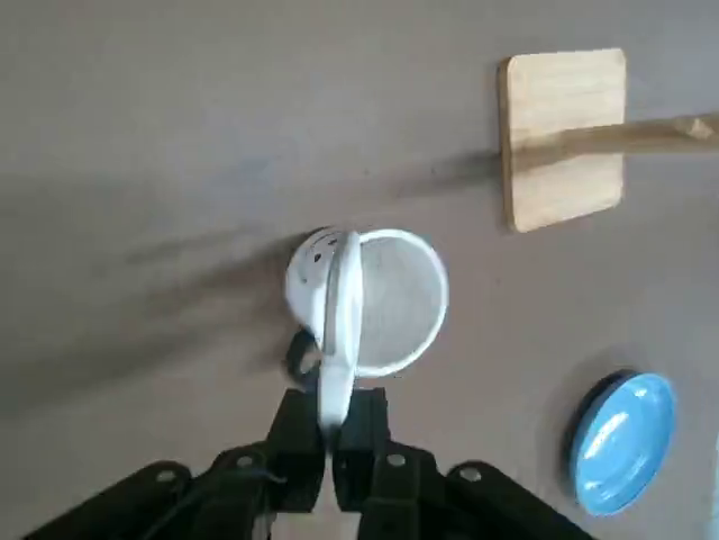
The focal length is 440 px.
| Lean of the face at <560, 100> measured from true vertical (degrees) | 90 |
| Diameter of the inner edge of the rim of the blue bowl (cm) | 18.3 |
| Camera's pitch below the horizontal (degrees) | 62 |
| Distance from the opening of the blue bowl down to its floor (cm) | 1.8 |
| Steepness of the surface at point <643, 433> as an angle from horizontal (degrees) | 12 |
